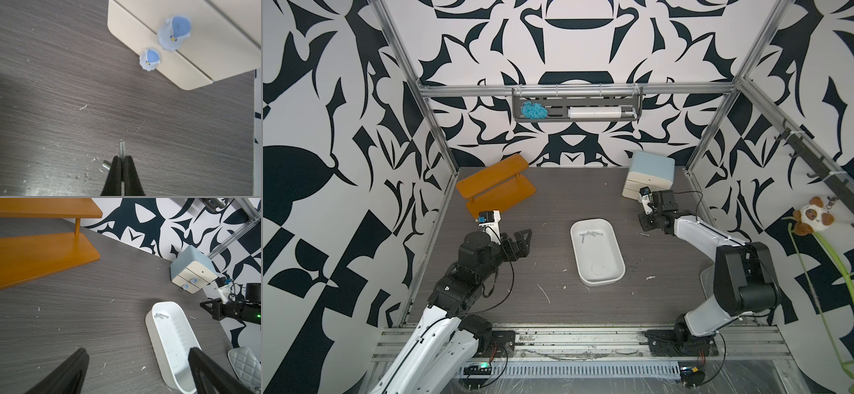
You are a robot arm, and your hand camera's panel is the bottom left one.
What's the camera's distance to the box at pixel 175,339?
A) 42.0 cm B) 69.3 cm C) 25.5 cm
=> A)
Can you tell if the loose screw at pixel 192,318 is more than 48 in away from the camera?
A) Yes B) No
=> B)
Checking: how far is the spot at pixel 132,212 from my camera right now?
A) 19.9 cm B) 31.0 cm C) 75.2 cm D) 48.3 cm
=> D)
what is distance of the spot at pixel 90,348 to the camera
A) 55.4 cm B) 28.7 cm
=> B)
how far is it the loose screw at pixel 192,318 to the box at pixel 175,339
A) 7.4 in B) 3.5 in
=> A)
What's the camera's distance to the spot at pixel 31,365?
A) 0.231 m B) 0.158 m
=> A)
